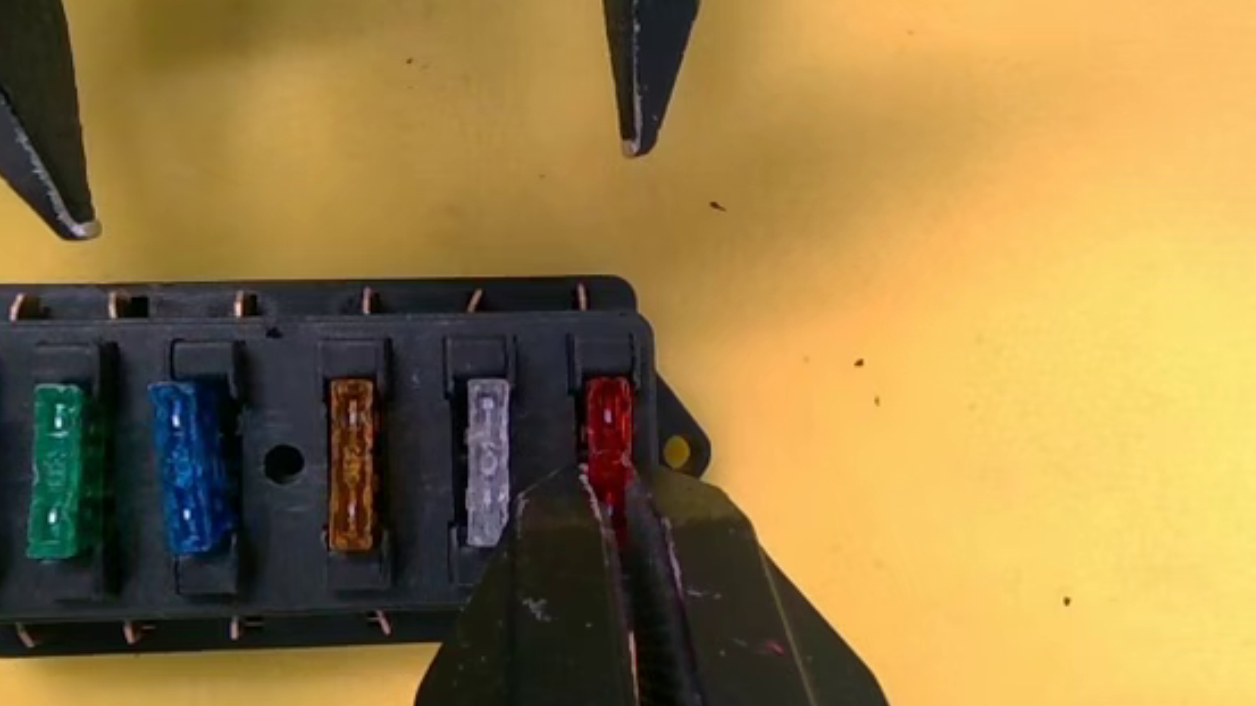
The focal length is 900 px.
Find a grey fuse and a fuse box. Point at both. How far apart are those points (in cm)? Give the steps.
Grey fuse: at (487, 432), depth ≈ 11.1 cm
Fuse box: at (248, 464), depth ≈ 11.5 cm
Offset across the image ≈ 3.1 cm
Depth offset = 11.5 − 11.1 = 0.4 cm
Distance = √(offset across the image² + depth offset²) = √(3.1² + 0.4²) = 3.1 cm
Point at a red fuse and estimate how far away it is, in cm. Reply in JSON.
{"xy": [607, 396], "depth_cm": 11.3}
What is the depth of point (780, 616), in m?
0.070
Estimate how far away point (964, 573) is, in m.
0.140
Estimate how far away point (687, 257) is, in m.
0.138
